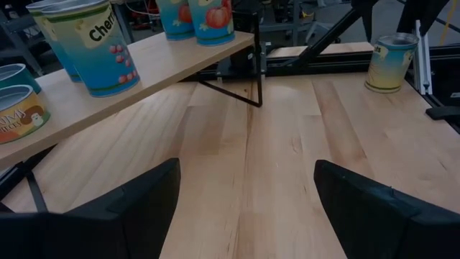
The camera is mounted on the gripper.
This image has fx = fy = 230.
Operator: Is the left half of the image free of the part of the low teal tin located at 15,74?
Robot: No.
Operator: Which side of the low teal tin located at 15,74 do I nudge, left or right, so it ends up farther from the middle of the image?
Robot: Right.
